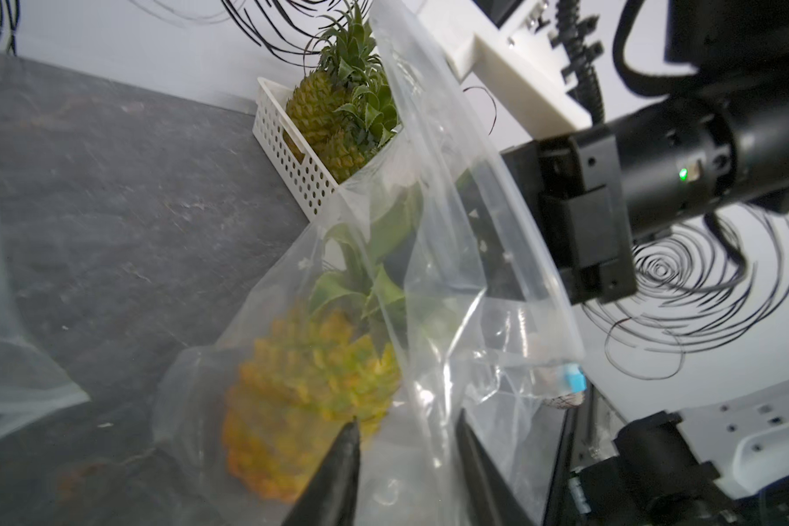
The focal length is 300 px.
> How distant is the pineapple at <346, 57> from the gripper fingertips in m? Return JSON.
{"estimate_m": 0.448}
